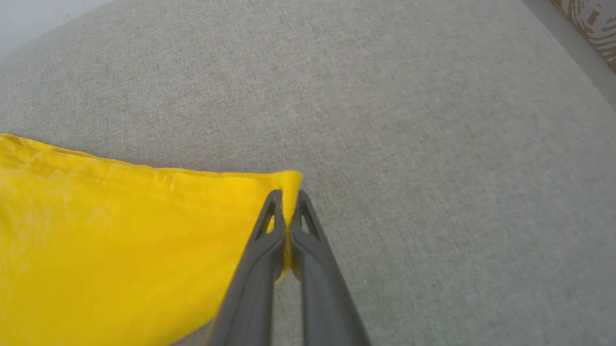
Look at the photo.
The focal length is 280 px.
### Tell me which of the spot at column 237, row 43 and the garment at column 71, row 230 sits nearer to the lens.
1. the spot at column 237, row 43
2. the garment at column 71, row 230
2. the garment at column 71, row 230

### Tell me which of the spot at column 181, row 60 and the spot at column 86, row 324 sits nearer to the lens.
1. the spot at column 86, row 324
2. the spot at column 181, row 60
1. the spot at column 86, row 324

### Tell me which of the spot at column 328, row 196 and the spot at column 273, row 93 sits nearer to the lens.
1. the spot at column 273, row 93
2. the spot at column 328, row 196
2. the spot at column 328, row 196

